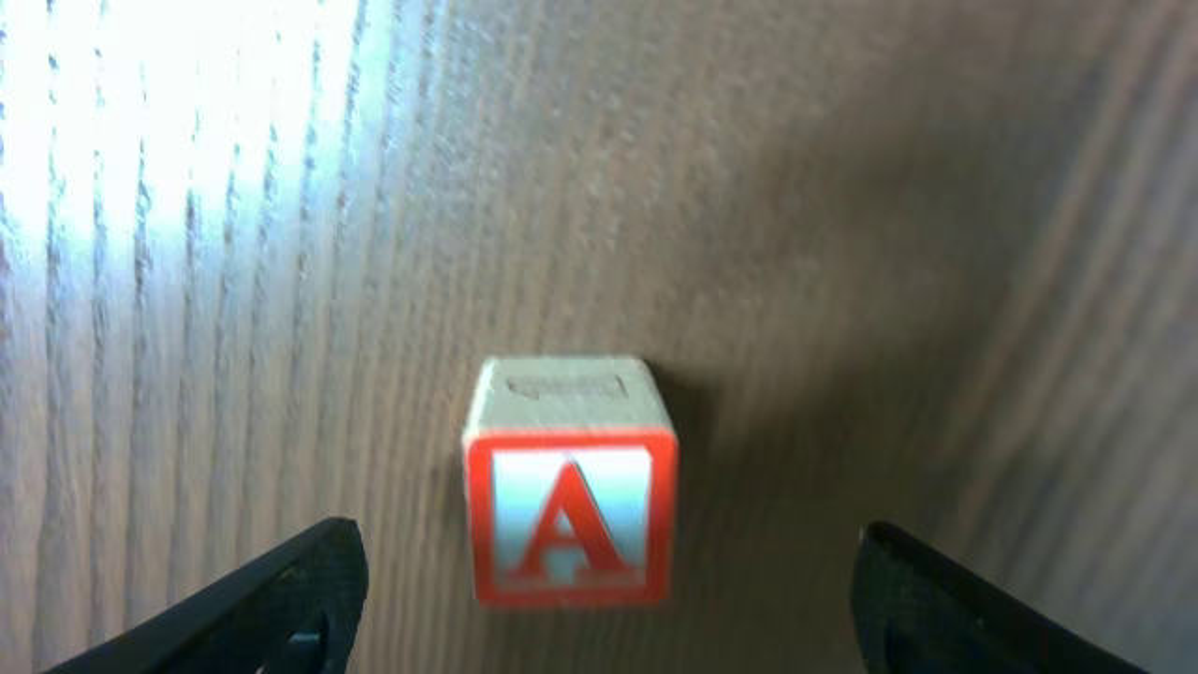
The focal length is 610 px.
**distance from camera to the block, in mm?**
87mm

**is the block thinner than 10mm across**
Nope

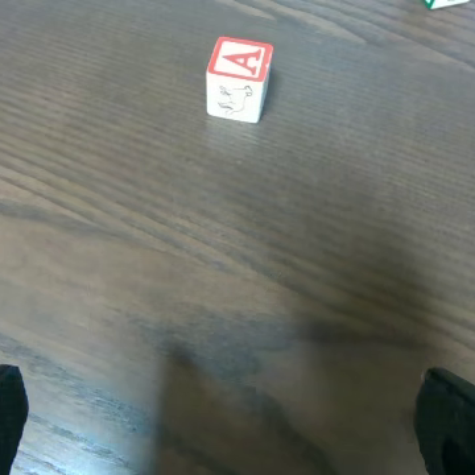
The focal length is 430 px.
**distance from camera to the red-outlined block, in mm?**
224mm

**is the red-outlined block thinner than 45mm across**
Yep

